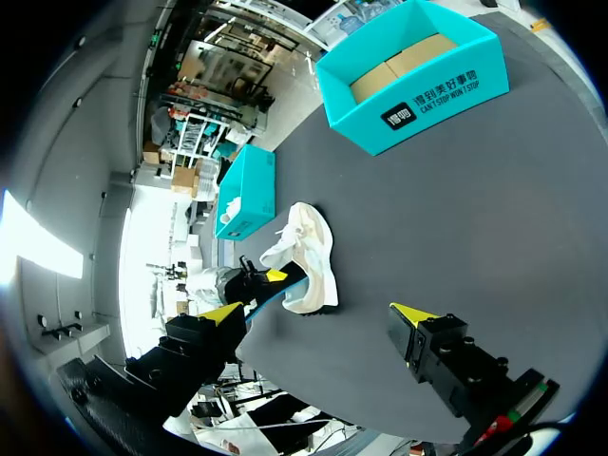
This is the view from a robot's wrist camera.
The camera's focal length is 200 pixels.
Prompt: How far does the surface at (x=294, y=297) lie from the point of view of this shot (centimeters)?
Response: 42.6 cm

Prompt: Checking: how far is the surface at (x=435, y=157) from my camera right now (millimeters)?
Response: 307 mm

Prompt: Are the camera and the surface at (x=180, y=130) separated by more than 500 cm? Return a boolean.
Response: false

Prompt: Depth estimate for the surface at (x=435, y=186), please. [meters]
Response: 0.307 m

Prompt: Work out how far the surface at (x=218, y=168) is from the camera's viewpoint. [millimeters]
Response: 1655 mm

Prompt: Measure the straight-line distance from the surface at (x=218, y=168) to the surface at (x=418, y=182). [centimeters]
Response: 181.0 cm

